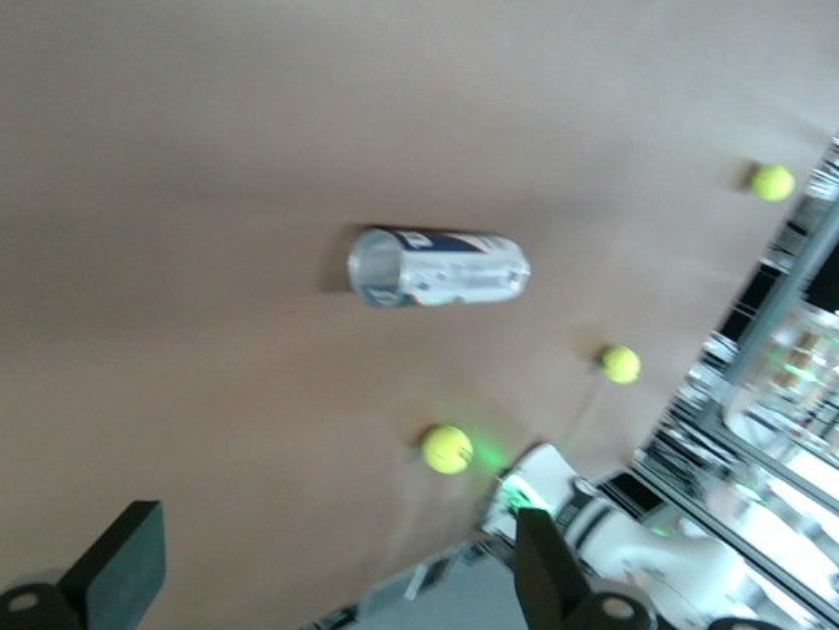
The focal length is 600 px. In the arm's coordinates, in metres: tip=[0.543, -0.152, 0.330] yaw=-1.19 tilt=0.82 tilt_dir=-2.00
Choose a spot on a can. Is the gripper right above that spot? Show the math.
Can: at (401, 267)
Spot straight below the gripper: (45, 164)
Error right in the image: about 0.250 m
Error up in the image: about -0.152 m
Image right, in the arm's axes = (cos(yaw), sin(yaw)) = (cos(-1.19), sin(-1.19)) = (0.372, -0.928)
Image up, in the arm's axes = (-sin(yaw), cos(yaw)) = (0.928, 0.372)
Move = error right * image right + error up * image up = 0.250 * (0.372, -0.928) + (-0.152) * (0.928, 0.372) = (-0.048, -0.289) m
Goal = tip + move = (0.543, -0.152) + (-0.048, -0.289) = (0.495, -0.441) m
Distance to move = sqrt((-0.048)^2 + (-0.289)^2) = 0.293 m
Lined up (within 0.02 m)? 0.293 >= 0.02, so no
